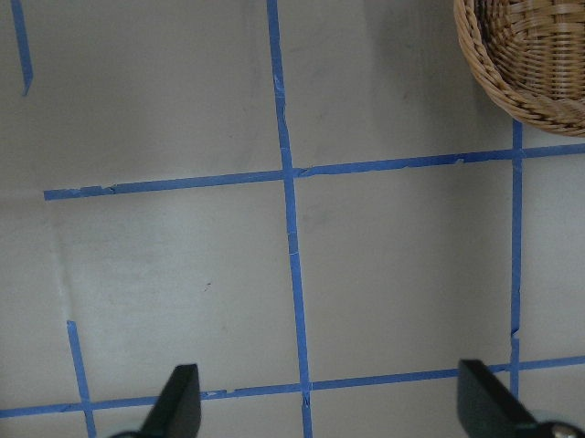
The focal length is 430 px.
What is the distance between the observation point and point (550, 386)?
48.2 cm

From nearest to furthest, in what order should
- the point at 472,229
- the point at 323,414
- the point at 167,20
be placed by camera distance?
the point at 167,20 → the point at 472,229 → the point at 323,414

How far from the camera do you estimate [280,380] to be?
0.472 metres

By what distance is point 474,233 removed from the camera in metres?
0.447

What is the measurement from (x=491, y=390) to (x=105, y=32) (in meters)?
0.432

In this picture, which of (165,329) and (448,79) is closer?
(448,79)

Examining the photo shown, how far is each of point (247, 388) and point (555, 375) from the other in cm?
34.8

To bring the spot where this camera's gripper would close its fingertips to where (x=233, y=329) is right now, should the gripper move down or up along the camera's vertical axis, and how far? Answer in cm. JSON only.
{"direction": "down", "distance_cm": 6.2}

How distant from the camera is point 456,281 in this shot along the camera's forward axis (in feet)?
1.497

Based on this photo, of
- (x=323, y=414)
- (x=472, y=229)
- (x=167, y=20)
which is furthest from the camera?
(x=323, y=414)

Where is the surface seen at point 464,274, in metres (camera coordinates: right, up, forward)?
(0.182, -0.059, 0.455)

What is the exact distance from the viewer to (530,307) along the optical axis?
464mm

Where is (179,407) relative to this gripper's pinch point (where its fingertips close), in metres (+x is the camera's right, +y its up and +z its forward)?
(-0.045, 0.003, -0.038)

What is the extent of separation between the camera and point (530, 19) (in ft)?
1.310

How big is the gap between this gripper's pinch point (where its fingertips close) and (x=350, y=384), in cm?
34.3

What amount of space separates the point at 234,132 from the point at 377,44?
0.536 ft

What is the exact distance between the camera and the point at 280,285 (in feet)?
1.483

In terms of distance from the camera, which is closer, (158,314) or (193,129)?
(193,129)

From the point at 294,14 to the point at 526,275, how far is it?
361 mm

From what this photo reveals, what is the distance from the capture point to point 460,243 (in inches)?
17.66

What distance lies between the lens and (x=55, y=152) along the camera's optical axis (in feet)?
1.384

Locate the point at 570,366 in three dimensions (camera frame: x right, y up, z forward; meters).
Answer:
(0.313, -0.167, 0.478)

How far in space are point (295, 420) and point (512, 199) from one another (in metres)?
0.338

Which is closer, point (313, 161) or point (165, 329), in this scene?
point (313, 161)

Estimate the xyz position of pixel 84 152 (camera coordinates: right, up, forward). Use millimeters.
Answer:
(-209, 66, 423)

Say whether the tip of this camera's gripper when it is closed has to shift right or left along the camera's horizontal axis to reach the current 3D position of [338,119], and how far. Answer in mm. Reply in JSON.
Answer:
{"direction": "right", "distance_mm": 32}

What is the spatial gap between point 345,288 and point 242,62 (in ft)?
0.831
